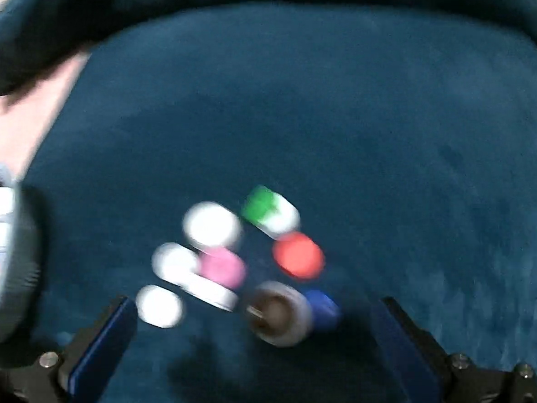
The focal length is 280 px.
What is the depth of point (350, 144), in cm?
25.9
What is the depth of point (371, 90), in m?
0.275
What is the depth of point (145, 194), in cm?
23.9
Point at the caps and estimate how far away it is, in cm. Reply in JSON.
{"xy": [217, 266], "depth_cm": 20.2}
